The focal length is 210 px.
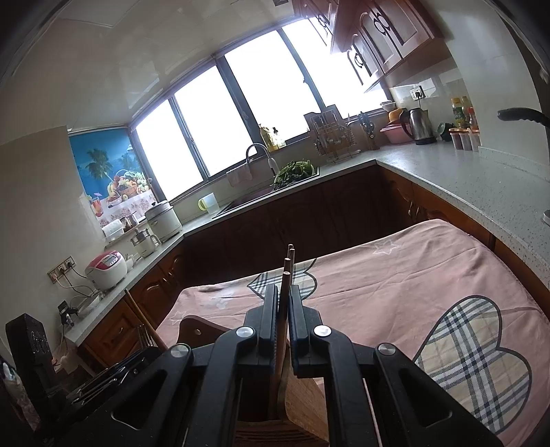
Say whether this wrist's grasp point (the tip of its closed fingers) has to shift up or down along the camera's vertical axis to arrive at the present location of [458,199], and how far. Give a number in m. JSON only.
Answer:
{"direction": "up", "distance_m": 0.120}

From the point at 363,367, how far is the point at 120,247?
1948mm

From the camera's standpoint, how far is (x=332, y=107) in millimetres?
1375

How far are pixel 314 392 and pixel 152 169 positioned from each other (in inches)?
106.28

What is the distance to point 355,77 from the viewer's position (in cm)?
136.6

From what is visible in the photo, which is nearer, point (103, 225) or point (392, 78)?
point (392, 78)

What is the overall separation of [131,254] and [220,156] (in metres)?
1.27

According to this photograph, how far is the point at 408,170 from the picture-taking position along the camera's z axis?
657mm

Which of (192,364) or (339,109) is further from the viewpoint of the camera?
(339,109)

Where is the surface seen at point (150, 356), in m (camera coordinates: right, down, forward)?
(-0.124, 0.116, 0.151)

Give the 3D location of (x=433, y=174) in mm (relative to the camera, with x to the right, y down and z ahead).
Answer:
(499, -200, 533)

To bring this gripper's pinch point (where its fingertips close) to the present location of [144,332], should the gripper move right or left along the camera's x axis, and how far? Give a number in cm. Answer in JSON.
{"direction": "left", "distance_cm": 13.9}

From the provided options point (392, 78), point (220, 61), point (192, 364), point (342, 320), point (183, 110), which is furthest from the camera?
point (183, 110)

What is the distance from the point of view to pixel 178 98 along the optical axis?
1762 mm

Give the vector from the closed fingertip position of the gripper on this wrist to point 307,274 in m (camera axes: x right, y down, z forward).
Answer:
(0.062, 0.052, 0.348)

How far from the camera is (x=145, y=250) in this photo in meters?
1.39

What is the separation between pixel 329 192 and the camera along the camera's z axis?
120.3 centimetres

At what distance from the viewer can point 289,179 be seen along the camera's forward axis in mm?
1416

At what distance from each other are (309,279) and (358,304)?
0.14m

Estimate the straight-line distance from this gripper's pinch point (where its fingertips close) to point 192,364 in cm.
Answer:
7.6

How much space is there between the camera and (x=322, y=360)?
0.223 ft

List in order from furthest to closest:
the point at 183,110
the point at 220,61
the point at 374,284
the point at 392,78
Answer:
the point at 183,110
the point at 220,61
the point at 392,78
the point at 374,284

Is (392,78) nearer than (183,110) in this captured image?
Yes

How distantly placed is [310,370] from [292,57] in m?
2.20

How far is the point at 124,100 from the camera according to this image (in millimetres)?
1389

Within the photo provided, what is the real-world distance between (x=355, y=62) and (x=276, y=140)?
961 millimetres

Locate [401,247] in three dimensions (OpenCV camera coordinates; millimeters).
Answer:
(263, 25, 402)
